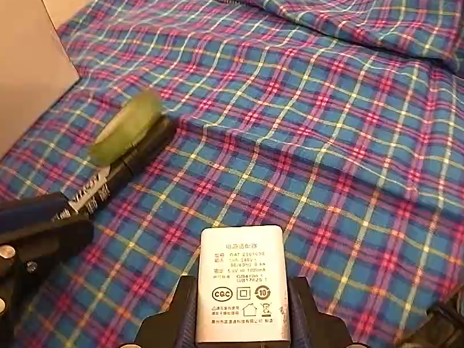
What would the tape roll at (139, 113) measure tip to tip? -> 4.6 centimetres.
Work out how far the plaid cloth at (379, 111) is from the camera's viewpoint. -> 17.4 centimetres.
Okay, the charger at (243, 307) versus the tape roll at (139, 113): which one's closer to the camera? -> The charger.
